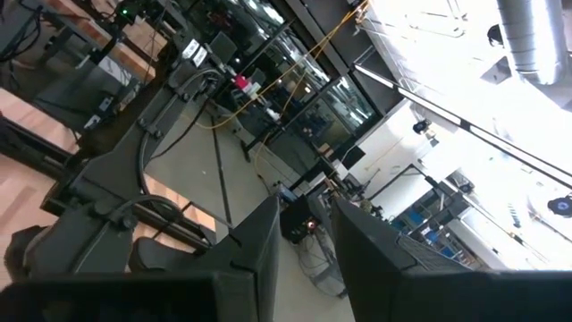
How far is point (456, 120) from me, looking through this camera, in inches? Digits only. 119.5
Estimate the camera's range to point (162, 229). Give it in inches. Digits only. 27.5
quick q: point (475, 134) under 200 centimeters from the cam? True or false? False.
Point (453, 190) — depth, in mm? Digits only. 4733
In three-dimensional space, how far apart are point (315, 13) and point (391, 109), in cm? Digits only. 213.1
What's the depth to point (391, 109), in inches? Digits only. 207.2
